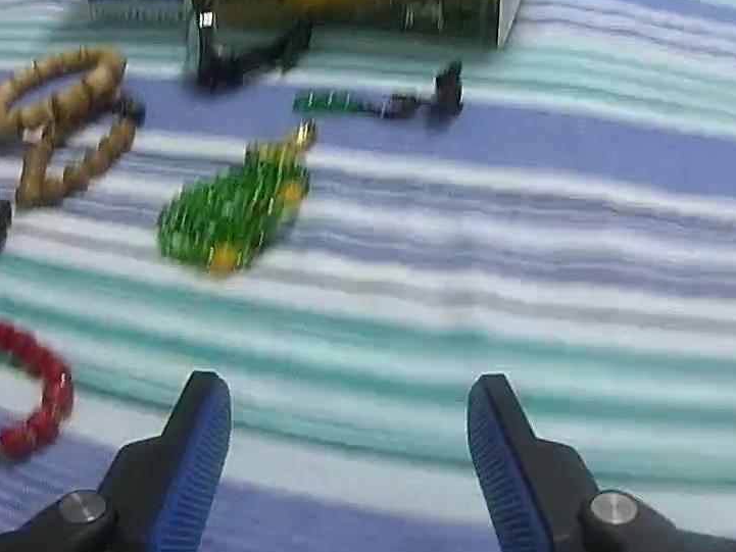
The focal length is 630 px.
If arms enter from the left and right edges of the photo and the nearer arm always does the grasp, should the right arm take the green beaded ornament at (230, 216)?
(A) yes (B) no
(B) no
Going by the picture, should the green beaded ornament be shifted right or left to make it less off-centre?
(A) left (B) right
(B) right
